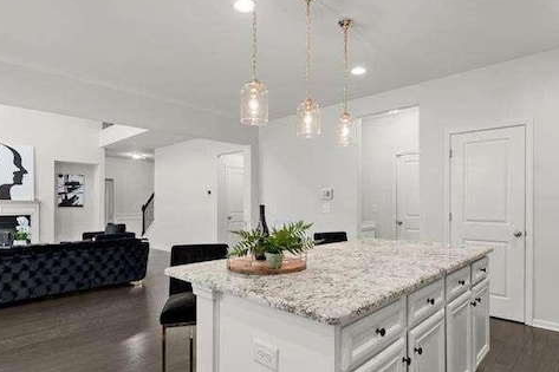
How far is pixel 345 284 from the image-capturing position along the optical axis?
152 centimetres

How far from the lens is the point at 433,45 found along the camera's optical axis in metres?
3.39

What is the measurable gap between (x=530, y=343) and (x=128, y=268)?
5.04 metres

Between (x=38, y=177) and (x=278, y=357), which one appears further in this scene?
(x=38, y=177)

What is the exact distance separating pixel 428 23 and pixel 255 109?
1.73 meters

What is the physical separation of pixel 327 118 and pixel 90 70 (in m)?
3.19

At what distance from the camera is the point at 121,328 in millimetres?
3518

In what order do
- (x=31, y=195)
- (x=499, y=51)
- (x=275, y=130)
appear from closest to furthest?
(x=499, y=51), (x=275, y=130), (x=31, y=195)

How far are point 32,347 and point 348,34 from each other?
3.92 meters

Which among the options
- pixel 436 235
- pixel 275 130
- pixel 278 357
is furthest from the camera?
pixel 275 130

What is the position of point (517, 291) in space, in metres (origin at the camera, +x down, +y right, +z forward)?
(1.09, 2.47, 3.54)

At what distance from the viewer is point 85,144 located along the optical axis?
8.81 metres

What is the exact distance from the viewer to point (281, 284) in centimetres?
151

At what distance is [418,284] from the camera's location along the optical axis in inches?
60.3

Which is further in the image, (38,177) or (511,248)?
(38,177)

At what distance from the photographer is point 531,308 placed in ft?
11.3

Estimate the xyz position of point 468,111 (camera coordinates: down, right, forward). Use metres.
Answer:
(-0.82, 2.12, 3.98)

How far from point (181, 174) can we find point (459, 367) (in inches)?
301

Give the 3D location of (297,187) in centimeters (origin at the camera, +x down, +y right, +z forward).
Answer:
(3, 30, 579)

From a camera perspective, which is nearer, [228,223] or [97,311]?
[97,311]

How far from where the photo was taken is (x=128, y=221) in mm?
10886

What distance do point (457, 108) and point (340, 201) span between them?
198 cm

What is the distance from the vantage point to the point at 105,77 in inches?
169
